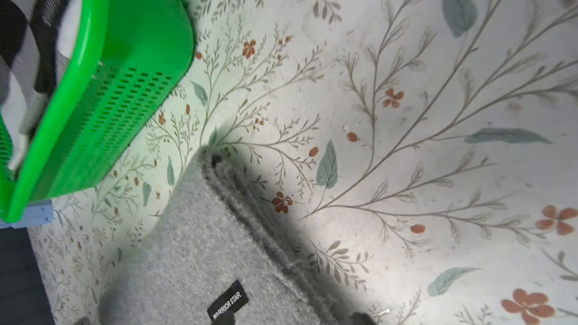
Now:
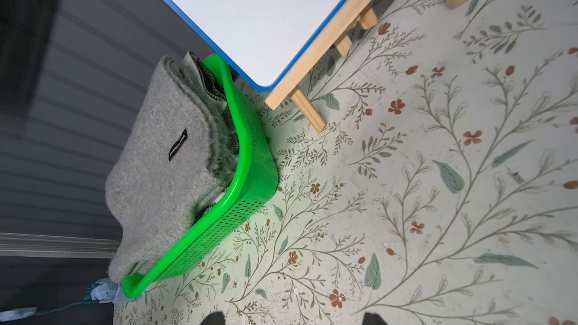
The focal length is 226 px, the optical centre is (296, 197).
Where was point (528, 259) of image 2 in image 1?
[542, 131]
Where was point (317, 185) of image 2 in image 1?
[252, 44]
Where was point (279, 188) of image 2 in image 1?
[197, 55]
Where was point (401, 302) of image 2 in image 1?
[361, 201]
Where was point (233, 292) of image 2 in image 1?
[157, 205]
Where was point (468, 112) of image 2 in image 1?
out of view
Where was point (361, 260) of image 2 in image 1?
[313, 152]
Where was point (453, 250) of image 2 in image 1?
[439, 128]
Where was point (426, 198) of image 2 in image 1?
[413, 48]
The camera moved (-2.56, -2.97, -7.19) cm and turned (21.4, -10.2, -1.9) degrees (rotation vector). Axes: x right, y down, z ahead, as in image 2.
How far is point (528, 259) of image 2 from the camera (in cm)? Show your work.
Match in image 1: (542, 131)
Lens distortion: small
Without the rotation = (542, 131) rotated by (-21.4, 10.2, 1.9) degrees = (640, 223)
Parallax in x = 640 − 528 = 112 px
Pixels from centre = 640 − 296 = 344 px
Depth = (focal length × move right − pixels from centre × move ahead) ÷ parallax = (226 × (-2.56) − 344 × (-7.19)) ÷ 112 = (-578.56 − (-2473.36)) ÷ 112 = 1894.8 ÷ 112 = 16.9 cm
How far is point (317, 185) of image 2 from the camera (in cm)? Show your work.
Match in image 1: (252, 44)
Lens distortion: small, but non-square pixels can throw off triangulation
Depth ≈ 30.6 cm
